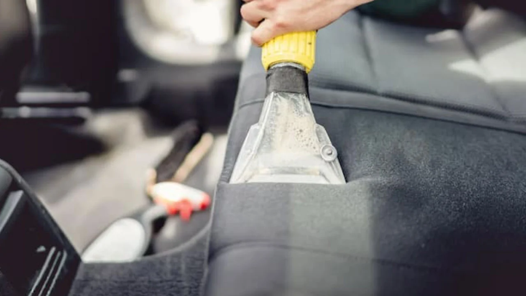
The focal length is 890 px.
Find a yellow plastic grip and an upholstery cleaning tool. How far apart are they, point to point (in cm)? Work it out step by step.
Yellow plastic grip: pixel (291, 50), depth ≈ 82.4 cm
Upholstery cleaning tool: pixel (287, 123), depth ≈ 81.9 cm
Offset in the image plane ≈ 6.8 cm
Depth offset = 82.4 − 81.9 = 0.5 cm
Straight-line distance = √(offset in the image plane² + depth offset²) = √(6.8² + 0.5²) = 6.8 cm
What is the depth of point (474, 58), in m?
1.082
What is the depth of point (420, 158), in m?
0.829
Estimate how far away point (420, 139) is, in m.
0.863
